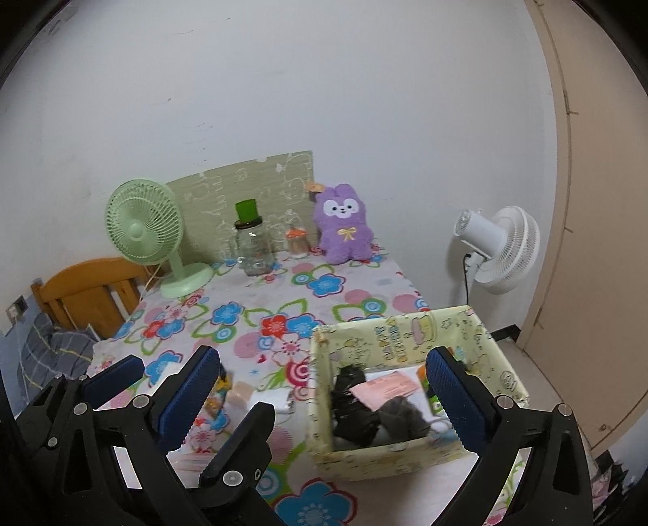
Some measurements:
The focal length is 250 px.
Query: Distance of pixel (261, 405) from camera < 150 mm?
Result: yes
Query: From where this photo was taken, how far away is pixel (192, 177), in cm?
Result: approximately 61.4 cm
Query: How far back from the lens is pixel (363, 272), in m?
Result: approximately 0.573 m
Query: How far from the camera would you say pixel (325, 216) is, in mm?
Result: approximately 624 mm
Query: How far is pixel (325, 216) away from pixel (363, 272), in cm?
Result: approximately 17.7 cm
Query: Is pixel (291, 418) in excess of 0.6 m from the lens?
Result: no
